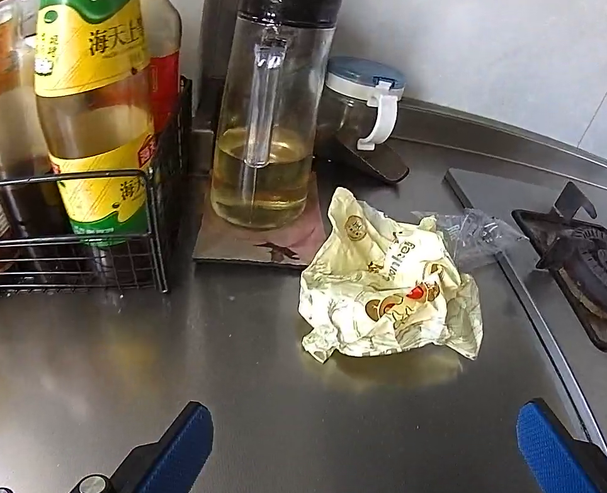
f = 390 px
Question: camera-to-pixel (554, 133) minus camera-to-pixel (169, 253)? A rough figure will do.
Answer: 27 cm

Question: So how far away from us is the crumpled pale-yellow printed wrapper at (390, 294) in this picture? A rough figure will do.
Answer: 22 cm

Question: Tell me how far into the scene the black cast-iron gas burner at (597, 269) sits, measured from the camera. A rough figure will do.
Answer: 30 cm

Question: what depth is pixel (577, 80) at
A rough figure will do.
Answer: 45 cm

